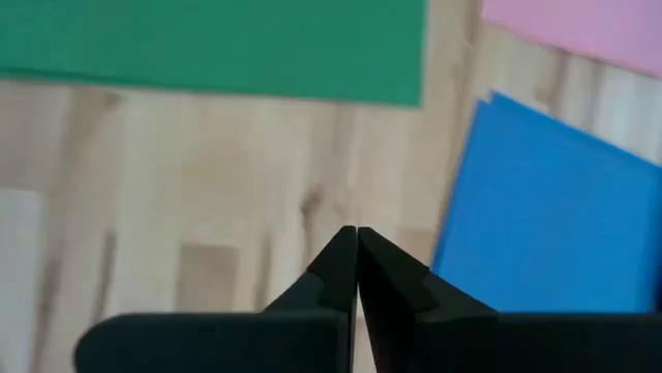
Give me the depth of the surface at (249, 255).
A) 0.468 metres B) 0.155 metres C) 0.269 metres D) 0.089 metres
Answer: C
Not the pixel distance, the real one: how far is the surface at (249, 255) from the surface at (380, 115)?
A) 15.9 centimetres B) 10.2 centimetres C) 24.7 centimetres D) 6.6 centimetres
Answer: A
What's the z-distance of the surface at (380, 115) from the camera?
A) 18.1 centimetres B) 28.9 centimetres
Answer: B
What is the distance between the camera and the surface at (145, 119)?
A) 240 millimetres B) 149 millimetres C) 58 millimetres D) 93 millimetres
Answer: A
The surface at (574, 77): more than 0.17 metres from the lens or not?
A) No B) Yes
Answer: B
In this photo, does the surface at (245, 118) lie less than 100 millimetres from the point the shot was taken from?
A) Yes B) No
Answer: B
